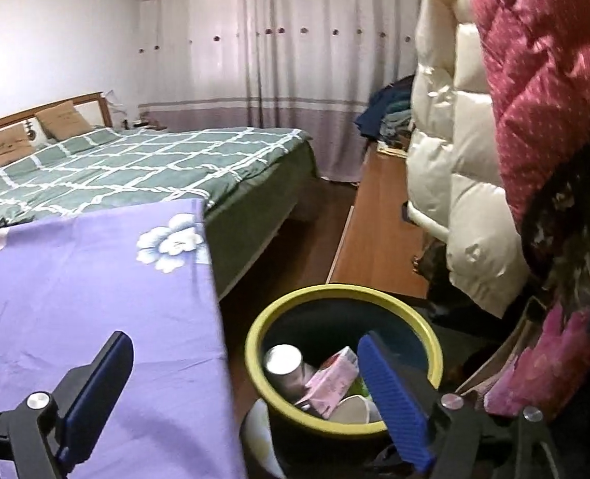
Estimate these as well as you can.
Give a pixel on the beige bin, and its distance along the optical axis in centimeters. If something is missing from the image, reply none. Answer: none
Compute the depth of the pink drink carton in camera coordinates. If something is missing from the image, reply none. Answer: 38.1cm, roughly.
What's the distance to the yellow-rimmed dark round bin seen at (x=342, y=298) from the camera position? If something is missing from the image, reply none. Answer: 45.2cm, roughly.
